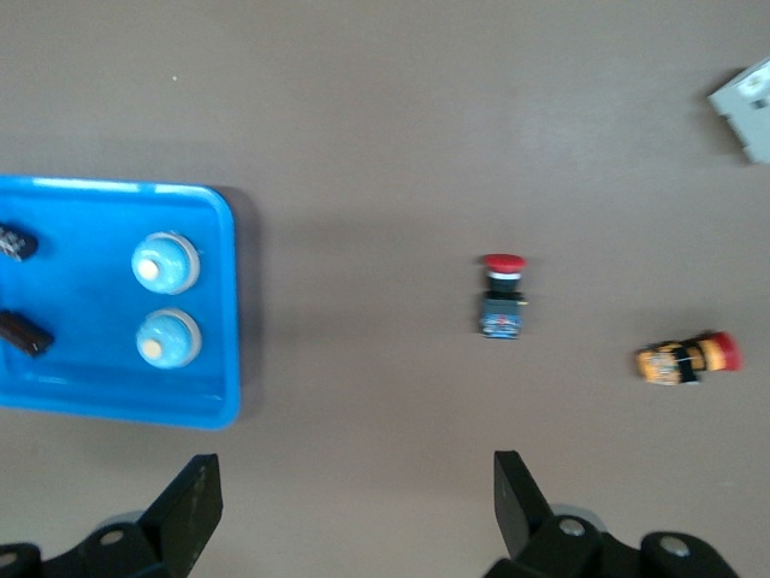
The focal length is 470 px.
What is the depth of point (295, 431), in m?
0.534
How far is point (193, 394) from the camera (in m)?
0.531
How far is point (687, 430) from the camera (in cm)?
47.6
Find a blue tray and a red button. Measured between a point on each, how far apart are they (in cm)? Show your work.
Blue tray: pixel (76, 288), depth ≈ 52.2 cm
Red button: pixel (503, 264), depth ≈ 42.9 cm
Offset across the image ≈ 46.0 cm
Depth offset = 52.2 - 42.9 = 9.3 cm
Straight-line distance = √(offset across the image² + depth offset²) = √(46.0² + 9.3²) = 46.9 cm
